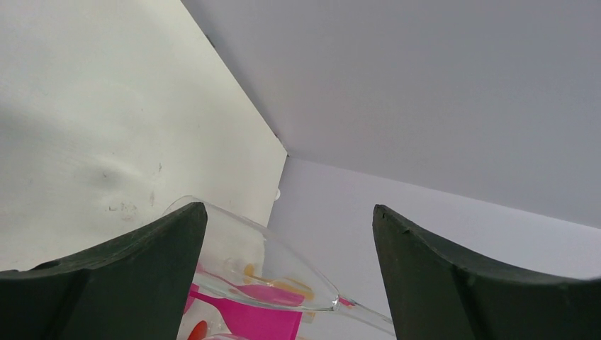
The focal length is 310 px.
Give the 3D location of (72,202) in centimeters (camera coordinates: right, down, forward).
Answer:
(-17.2, 2.2, 23.0)

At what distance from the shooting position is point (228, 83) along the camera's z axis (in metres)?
0.420

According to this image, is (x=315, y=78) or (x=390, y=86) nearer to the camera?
(x=390, y=86)

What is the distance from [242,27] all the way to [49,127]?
0.687 feet

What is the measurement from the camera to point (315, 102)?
1.553ft

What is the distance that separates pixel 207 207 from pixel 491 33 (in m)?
0.383

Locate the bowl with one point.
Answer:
[262, 262]

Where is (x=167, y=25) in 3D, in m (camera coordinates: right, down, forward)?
(-0.122, -0.138, 0.283)

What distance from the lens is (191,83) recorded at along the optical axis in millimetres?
341

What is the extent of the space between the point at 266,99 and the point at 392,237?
430 millimetres

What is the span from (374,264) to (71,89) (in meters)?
0.755

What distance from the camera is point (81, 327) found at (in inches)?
2.60

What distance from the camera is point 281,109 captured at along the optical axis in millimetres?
538

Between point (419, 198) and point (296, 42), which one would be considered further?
point (419, 198)

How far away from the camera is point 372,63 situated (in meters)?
0.331

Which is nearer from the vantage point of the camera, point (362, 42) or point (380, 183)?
point (362, 42)

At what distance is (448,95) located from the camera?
35.4 cm

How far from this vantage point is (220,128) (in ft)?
1.409
